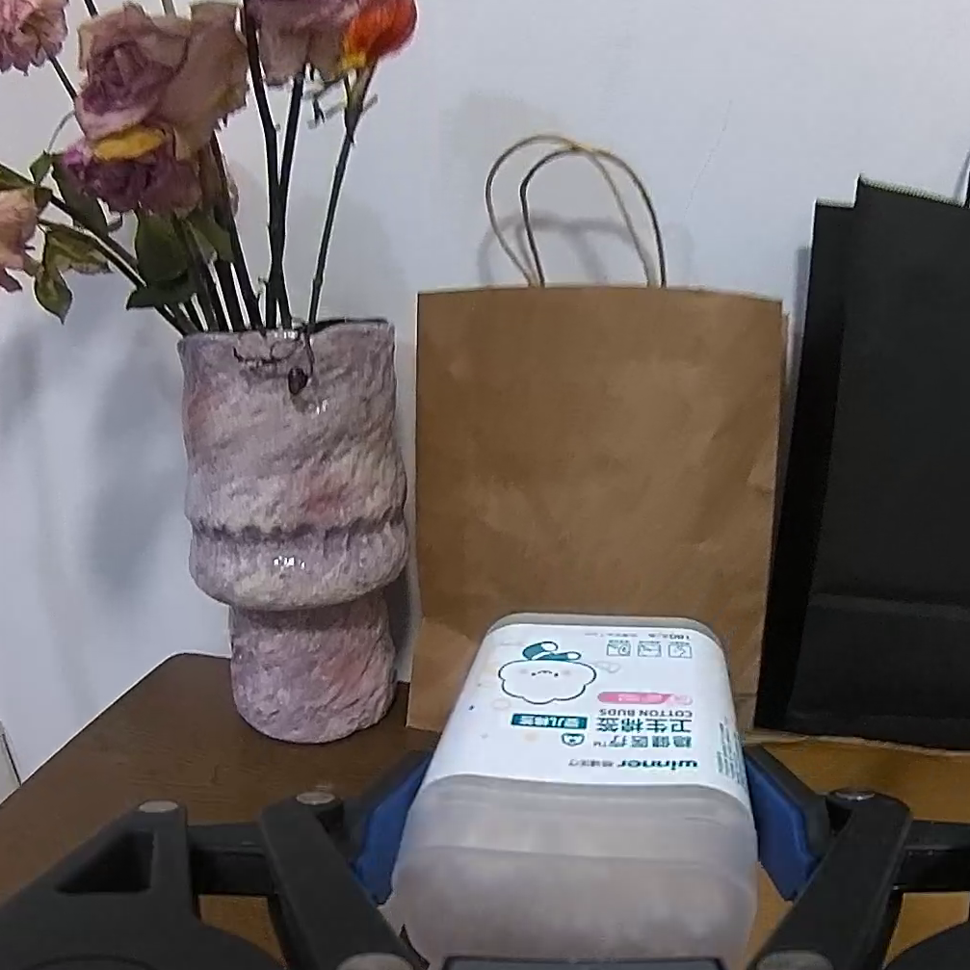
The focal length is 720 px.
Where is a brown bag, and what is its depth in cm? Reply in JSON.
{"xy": [597, 483], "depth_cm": 37.9}
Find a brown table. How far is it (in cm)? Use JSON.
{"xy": [111, 772], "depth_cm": 35.2}
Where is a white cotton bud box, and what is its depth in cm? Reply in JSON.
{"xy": [583, 772], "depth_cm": 12.0}
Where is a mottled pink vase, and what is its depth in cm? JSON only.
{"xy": [299, 531], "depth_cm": 34.8}
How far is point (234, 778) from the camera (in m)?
0.37
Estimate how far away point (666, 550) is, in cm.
38.0
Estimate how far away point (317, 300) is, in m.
0.38
